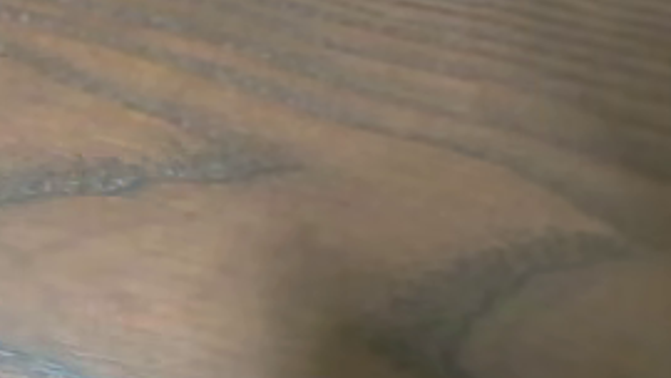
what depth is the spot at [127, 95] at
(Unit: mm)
202
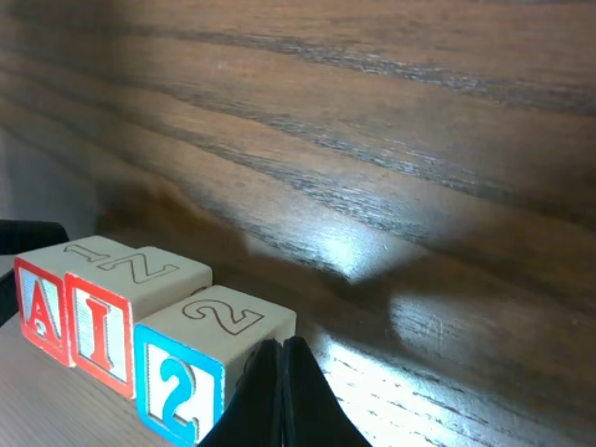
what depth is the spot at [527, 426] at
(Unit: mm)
84
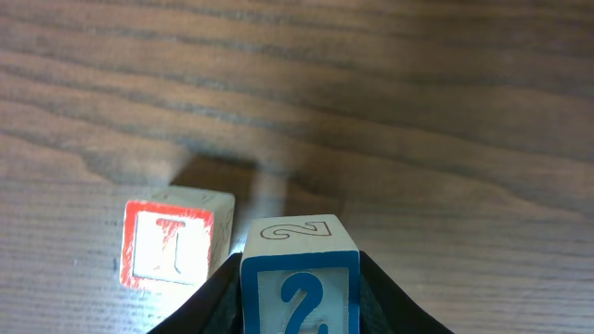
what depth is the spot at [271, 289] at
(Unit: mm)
75
